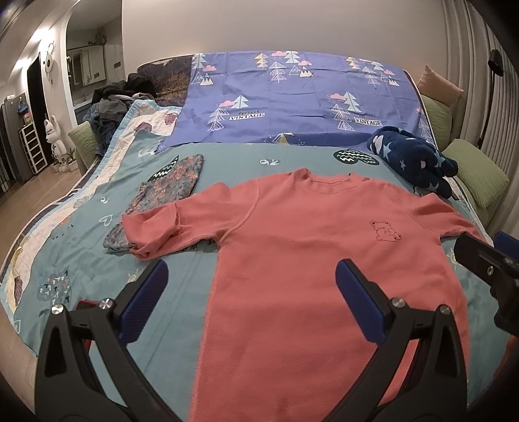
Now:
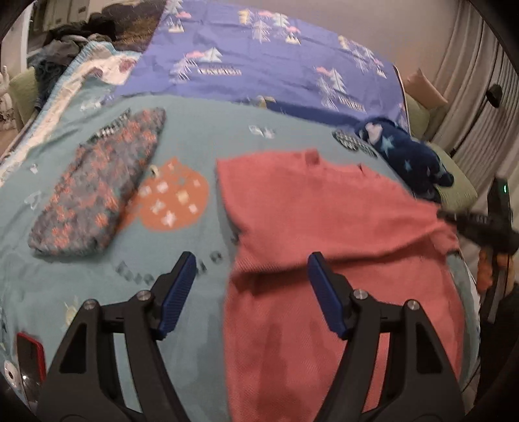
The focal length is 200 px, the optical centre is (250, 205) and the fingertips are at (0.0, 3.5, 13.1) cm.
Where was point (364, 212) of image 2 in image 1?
[347, 211]
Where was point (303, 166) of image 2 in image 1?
[291, 182]
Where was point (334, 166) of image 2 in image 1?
[321, 178]
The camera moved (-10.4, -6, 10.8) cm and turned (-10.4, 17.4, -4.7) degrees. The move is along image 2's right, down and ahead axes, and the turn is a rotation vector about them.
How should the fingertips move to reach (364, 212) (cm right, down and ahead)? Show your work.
Same point in image 1: (347, 211)
Lens distortion: too large to triangulate
Depth by eye ≈ 23.6 cm
Right of the camera ≈ 15.2 cm
Down from the camera ≈ 1.0 cm
Offset = (right, down, depth) - fingertips = (15.2, 1.0, 23.6) - (0.0, 3.5, 13.1) = (15.2, -2.5, 10.5) cm
Would the fingertips close on that exact spot? no
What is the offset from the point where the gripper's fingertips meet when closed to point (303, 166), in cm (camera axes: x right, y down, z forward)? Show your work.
Same point in image 1: (291, 182)
Lens distortion: small
With the camera's turn undone = (291, 182) rotated by (10.4, -17.4, 4.7) degrees = (233, 146)
Parallax in x = 233 - 303 = -70 px
Pixels from centre = 233 - 250 = -17 px
Depth = (focal length * move right - pixels from centre * move ahead) / parallax = (200 * (-10.4) - (-17) * 10.8) / (-70) = (-2080 - (-183.6)) / (-70) = -1896.4 / (-70) = 27.1 cm
Right of the camera ≈ 7.4 cm
Down from the camera ≈ -5.4 cm
Offset = (right, down, depth) - fingertips = (7.4, -5.4, 27.1) - (0.0, 3.5, 13.1) = (7.4, -8.9, 14.0) cm
Would the fingertips close on that exact spot? no
